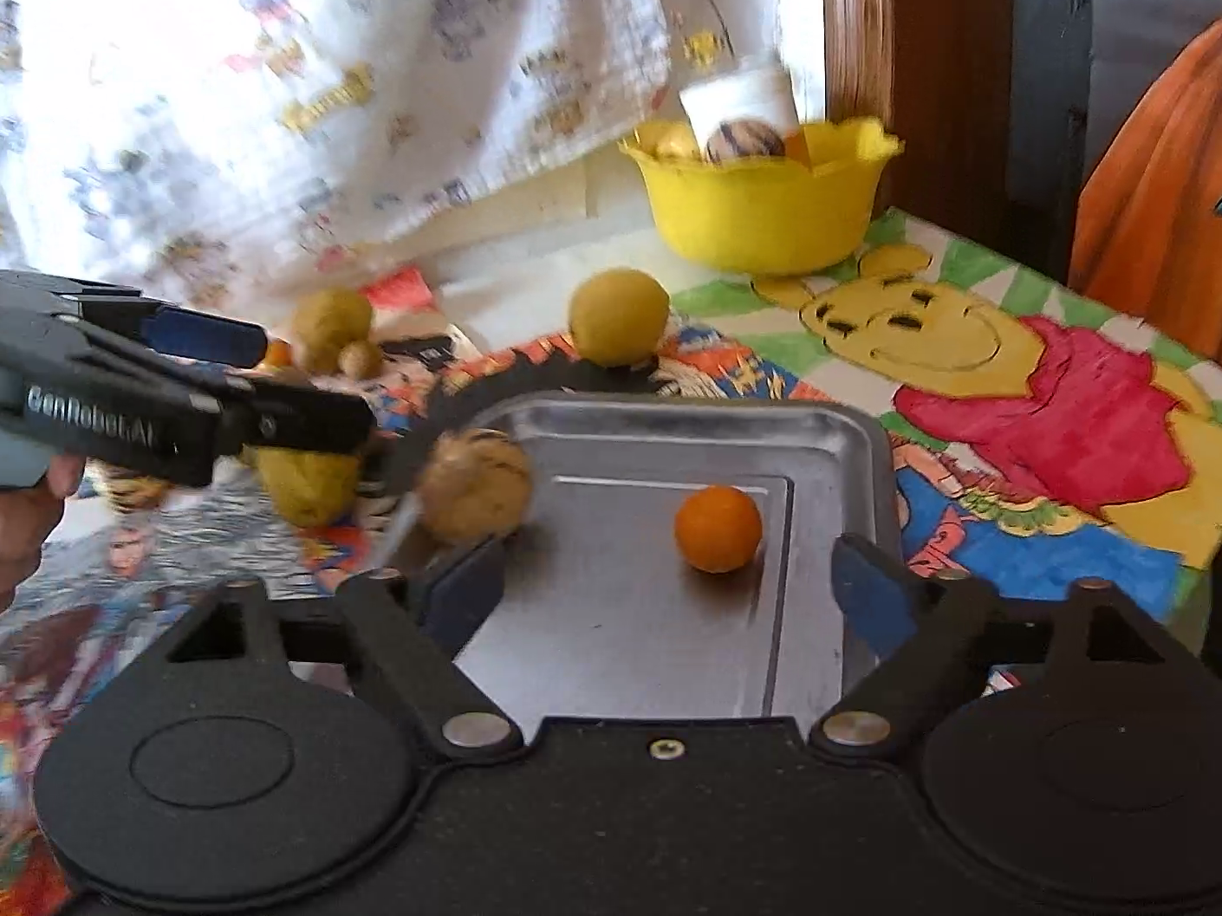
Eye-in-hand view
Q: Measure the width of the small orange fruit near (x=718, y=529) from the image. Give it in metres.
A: 0.033 m
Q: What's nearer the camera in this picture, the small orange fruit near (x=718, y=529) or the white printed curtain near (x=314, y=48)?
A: the small orange fruit
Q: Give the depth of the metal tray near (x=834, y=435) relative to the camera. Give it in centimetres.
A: 29.5 cm
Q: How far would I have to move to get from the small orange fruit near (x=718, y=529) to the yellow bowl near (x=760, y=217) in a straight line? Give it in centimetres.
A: 25.3 cm
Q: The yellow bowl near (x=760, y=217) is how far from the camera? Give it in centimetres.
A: 41.7 cm
